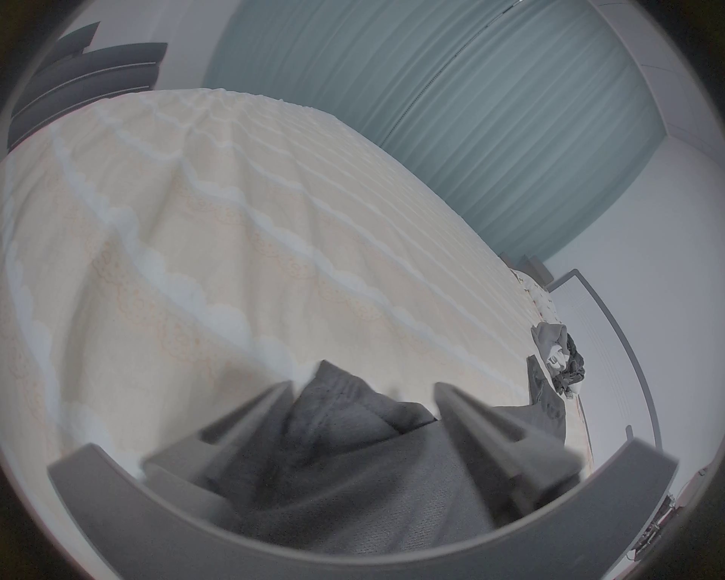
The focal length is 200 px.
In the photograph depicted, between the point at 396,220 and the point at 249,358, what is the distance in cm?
27.7

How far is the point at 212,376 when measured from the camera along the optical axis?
0.067 m

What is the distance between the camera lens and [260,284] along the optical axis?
0.104 metres

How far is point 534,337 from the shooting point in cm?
51.9

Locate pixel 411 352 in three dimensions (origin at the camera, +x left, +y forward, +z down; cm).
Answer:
(-3.9, 14.7, 4.9)

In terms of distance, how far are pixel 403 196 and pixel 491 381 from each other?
405 mm

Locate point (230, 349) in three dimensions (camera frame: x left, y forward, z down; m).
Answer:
(0.060, 0.077, 0.027)

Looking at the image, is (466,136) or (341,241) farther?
(466,136)

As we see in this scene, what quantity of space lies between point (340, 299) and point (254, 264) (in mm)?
61

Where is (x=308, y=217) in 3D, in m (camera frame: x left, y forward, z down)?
(0.047, 0.164, -0.064)

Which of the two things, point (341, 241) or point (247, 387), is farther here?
point (341, 241)

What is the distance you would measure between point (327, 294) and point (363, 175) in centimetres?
31.1

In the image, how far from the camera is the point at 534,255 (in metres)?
1.468

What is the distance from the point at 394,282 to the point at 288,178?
0.520 feet

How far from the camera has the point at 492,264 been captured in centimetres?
71.7

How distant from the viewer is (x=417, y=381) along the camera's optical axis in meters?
0.132

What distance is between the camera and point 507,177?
1100mm

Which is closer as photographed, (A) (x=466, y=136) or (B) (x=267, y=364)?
(B) (x=267, y=364)

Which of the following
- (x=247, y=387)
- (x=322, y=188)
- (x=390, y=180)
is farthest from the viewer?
(x=390, y=180)

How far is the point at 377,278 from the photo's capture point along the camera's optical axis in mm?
175

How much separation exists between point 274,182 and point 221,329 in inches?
6.08

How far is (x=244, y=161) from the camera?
0.523 feet

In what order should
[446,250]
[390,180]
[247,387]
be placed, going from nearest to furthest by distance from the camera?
[247,387] < [446,250] < [390,180]
